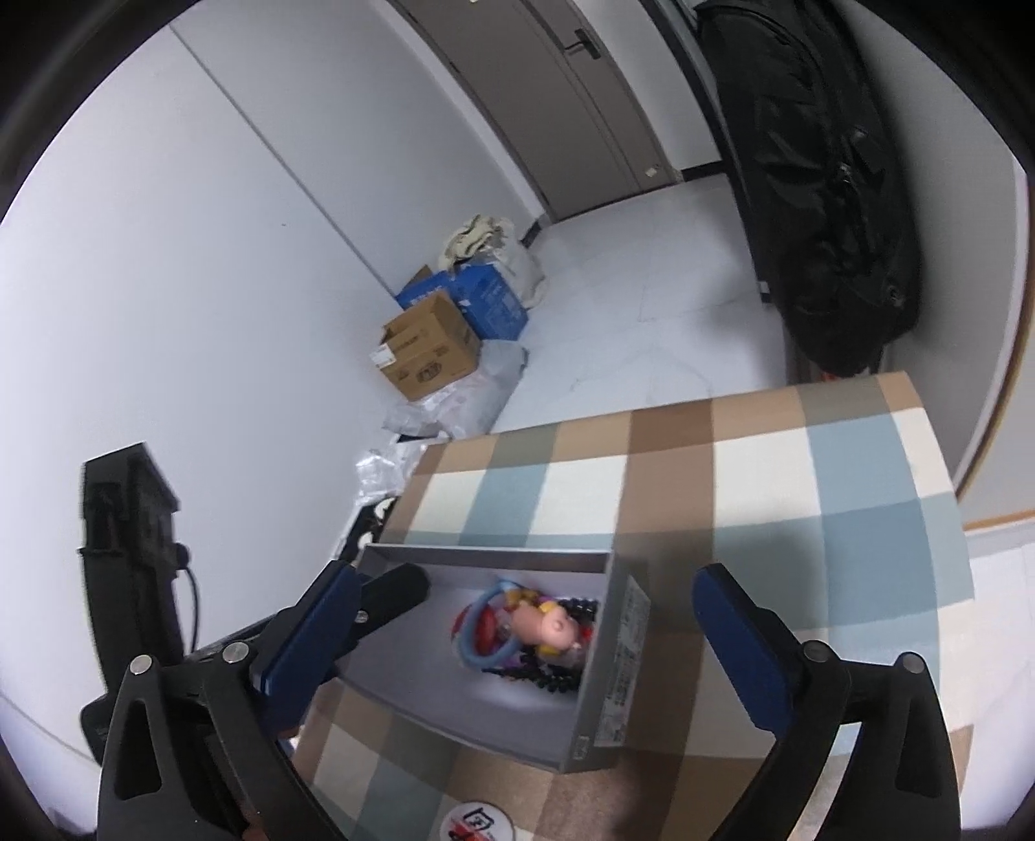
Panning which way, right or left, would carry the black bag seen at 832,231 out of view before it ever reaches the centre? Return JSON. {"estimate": "left"}
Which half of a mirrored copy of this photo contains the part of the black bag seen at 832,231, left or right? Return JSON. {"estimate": "left"}
